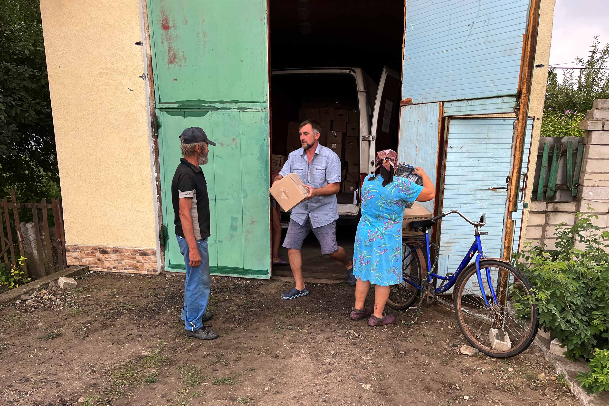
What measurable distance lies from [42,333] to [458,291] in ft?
12.0

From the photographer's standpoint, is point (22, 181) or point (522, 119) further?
point (22, 181)

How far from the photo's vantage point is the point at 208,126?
13.8 ft

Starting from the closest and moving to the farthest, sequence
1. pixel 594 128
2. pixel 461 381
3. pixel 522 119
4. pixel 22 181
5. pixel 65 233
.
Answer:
pixel 461 381 < pixel 522 119 < pixel 594 128 < pixel 65 233 < pixel 22 181

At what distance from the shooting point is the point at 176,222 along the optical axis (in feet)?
9.66

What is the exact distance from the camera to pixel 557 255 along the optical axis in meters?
3.03

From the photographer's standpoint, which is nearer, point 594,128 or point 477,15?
point 477,15

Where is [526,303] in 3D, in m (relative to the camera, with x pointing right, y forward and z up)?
(1.60, 2.60, -0.72)

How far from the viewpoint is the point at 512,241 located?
336 centimetres

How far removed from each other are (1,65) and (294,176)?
424 cm

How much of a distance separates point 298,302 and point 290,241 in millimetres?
642

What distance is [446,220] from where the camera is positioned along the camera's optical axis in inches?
139

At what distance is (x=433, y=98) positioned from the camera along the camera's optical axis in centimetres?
353

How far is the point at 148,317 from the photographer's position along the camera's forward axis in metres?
3.49

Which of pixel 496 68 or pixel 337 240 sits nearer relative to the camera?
pixel 496 68

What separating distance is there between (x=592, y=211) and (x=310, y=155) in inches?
127

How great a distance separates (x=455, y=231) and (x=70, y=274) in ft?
14.7

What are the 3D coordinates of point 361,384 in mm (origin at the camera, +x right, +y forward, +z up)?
(397, 2496, -1259)

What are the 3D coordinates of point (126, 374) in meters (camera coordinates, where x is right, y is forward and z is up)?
(-1.30, 2.63, -1.25)

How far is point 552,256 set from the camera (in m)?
3.07

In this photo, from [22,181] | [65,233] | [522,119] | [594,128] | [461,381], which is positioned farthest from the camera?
[22,181]

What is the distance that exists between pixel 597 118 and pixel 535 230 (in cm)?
135

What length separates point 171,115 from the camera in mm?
4254
